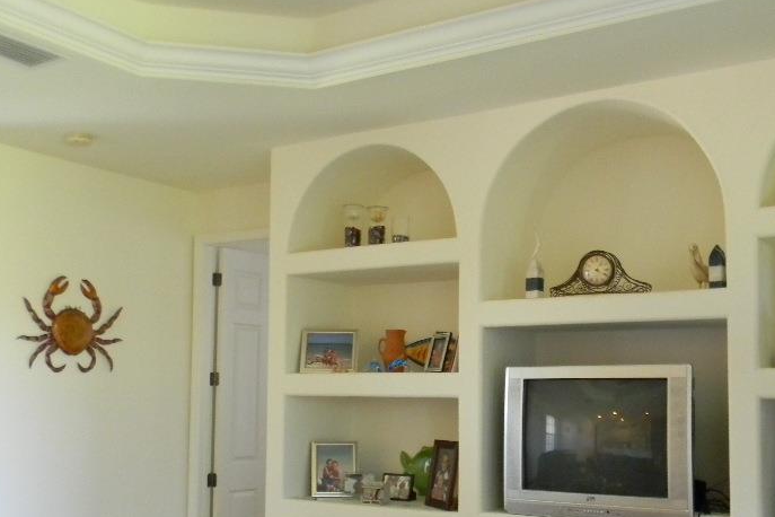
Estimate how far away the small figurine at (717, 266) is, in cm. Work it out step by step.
Edge pixels: (716, 244), (716, 288)
Actual size ≈ 18.4 cm
Size in the image = 288 − 244 = 44 px
Focal length ≈ 930 px
Depth = focal length × actual size ÷ size in the image = 930 × 18.4 ÷ 44 = 388.9 cm
